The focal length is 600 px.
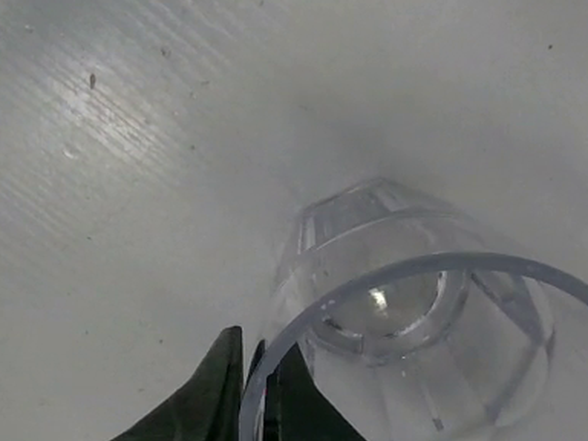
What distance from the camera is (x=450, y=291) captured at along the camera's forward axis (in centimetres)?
20.3

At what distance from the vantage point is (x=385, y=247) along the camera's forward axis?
0.649 feet

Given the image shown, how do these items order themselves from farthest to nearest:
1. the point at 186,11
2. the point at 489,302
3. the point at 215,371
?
the point at 489,302
the point at 186,11
the point at 215,371

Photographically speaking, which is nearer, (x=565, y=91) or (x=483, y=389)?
(x=565, y=91)

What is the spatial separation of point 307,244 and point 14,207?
0.316 ft

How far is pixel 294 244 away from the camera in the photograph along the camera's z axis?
0.199 metres

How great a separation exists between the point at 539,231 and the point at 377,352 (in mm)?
67

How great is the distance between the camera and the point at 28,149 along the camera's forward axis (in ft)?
0.621

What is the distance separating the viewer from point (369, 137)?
7.46 inches

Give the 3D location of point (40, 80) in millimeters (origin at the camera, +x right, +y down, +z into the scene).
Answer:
(-77, -42, 183)

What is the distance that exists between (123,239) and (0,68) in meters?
0.063

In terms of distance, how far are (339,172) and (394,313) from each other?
5.2cm

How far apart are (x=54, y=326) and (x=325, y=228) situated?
0.101m

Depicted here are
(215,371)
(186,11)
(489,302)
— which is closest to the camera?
(215,371)

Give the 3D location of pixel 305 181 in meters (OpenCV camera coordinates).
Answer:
(0.004, -0.012, 0.193)

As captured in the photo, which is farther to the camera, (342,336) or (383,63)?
(342,336)

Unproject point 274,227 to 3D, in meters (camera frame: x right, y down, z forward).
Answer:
(-0.006, 0.002, 0.197)

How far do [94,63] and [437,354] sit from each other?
0.479 feet

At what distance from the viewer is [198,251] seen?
20.0 cm

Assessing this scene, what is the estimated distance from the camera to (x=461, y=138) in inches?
7.47

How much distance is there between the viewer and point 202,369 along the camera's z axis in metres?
0.113

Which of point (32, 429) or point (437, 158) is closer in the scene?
point (437, 158)

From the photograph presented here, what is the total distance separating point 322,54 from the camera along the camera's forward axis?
0.598ft
